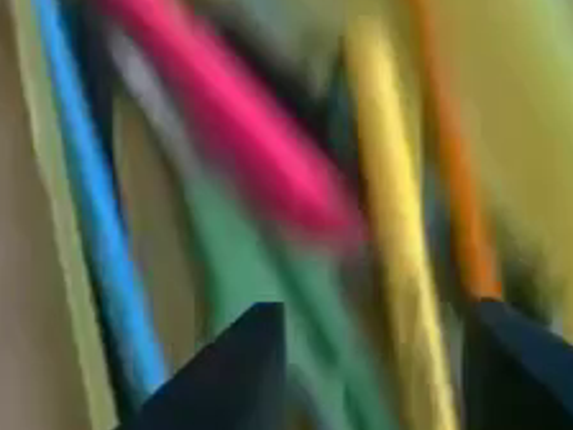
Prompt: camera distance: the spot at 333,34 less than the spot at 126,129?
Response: No

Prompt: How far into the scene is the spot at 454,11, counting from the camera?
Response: Approximately 0.246 m

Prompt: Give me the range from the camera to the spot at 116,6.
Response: Approximately 0.208 m

